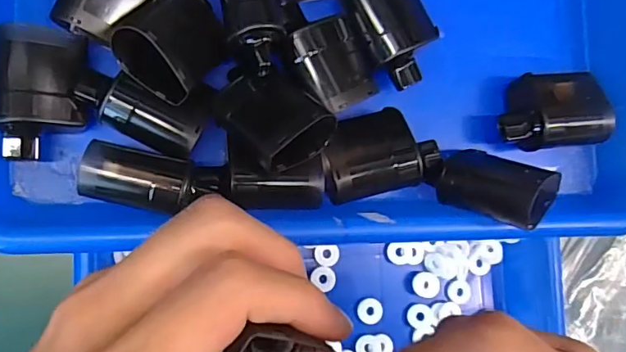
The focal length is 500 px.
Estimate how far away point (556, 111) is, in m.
0.236
